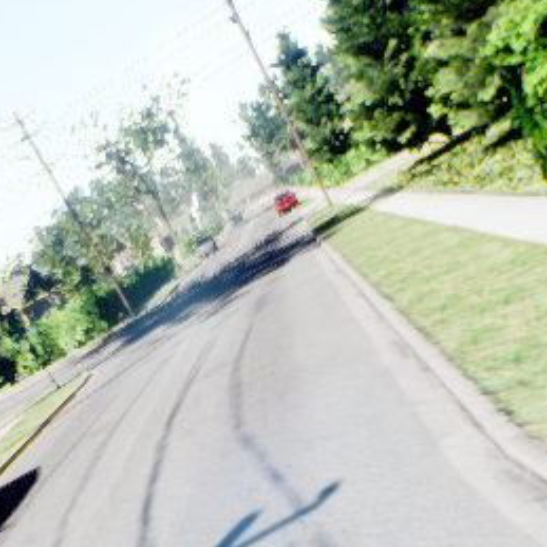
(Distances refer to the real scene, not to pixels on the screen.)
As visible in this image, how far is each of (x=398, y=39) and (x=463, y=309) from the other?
24223mm

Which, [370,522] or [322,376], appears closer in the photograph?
[370,522]

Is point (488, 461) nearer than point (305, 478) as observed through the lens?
Yes

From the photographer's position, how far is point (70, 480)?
10354 mm

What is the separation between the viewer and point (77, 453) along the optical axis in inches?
476

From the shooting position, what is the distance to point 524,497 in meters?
4.24

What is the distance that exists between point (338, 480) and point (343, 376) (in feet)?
9.23

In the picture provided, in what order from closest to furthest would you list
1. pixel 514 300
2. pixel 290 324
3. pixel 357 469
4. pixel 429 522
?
pixel 429 522, pixel 357 469, pixel 514 300, pixel 290 324

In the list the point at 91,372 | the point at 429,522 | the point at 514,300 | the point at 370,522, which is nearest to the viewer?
the point at 429,522

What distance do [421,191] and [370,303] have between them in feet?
36.1

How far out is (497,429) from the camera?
5.04m

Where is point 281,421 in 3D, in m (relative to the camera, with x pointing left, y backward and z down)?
(-0.09, -7.99, 1.81)

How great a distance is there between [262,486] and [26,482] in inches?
293

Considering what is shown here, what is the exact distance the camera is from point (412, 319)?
352 inches

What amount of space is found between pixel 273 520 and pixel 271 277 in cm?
1668

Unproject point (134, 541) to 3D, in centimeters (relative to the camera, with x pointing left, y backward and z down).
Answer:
(146, -659, 282)

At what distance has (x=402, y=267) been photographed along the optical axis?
1248 centimetres

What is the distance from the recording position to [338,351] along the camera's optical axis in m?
9.71

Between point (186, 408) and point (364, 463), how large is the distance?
224 inches

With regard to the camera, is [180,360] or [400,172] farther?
[400,172]

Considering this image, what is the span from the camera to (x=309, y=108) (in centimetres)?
5655

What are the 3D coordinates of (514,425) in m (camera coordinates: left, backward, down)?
(-1.74, -4.99, 1.14)

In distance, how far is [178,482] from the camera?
7.68 m
